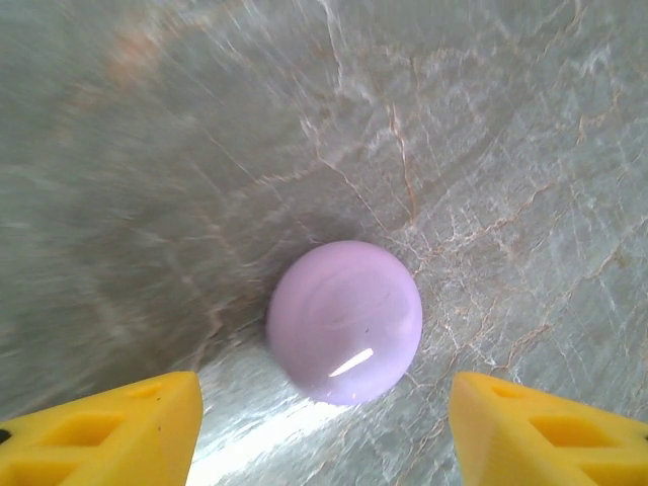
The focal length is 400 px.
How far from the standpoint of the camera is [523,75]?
0.555 ft

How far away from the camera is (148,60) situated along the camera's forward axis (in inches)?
4.15

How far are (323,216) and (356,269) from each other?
0.078 feet

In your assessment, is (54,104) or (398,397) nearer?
(54,104)

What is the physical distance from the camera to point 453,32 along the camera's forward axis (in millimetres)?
151

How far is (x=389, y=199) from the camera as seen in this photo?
141mm

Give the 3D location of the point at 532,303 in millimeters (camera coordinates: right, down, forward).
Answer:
(95, 26, 176)

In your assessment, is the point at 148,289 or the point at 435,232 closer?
the point at 148,289

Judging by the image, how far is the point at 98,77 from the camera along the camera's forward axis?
10.0cm

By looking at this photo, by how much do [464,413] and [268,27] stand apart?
0.382ft

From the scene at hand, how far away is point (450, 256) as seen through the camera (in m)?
0.154

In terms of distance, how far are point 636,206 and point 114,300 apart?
250 mm

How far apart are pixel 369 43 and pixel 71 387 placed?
0.447 ft

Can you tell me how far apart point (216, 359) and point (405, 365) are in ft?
0.189

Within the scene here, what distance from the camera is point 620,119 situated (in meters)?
0.202

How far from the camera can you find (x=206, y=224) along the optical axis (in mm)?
113

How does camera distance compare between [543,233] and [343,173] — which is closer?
[343,173]

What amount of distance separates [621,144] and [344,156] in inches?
6.48

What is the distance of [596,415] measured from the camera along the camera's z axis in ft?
0.218

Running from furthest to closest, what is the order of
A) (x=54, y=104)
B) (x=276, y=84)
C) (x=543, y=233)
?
(x=543, y=233)
(x=276, y=84)
(x=54, y=104)

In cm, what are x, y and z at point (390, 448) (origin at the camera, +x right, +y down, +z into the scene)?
(2.6, 7.5, 14.5)

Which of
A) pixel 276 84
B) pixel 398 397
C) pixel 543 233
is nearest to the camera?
pixel 276 84

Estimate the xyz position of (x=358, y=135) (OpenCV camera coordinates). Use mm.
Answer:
(13, -37, 134)
